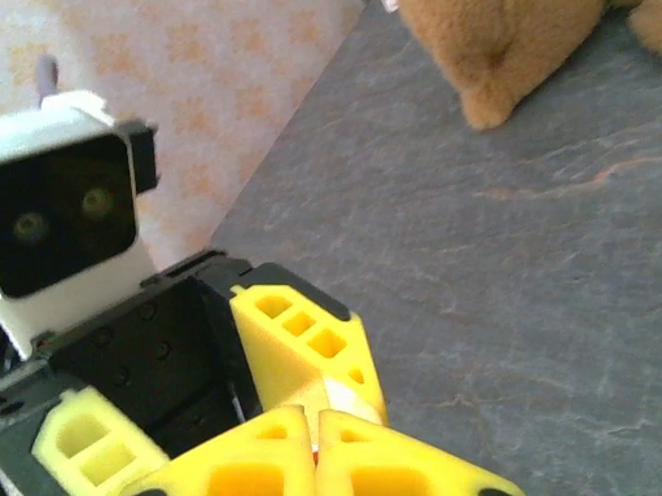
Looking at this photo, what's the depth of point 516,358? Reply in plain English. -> Estimated at 32.6 cm.
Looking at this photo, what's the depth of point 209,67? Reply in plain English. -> Estimated at 69.5 cm.
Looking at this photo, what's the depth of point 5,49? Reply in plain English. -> Estimated at 56.2 cm.
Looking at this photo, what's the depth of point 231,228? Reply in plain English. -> Estimated at 65.6 cm.
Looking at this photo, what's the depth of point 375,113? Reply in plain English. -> Estimated at 56.9 cm.
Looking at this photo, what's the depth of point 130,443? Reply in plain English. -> Estimated at 11.6 cm.
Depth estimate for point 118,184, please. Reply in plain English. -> Around 14.5 cm.
